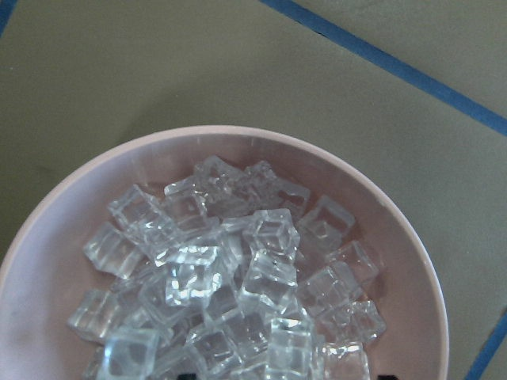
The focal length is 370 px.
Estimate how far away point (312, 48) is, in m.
0.244
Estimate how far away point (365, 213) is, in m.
0.179
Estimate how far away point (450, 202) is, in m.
0.253
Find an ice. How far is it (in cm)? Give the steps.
Pixel: (99, 313)
Endpoints: (82, 338), (111, 293)
Span in the image = √((111 − 82)² + (338 − 293)²) = 54 px
Real span ≈ 2.9 cm
Depth = focal length × real span / span in the image = 370 × 2.9 / 54 = 19.9 cm
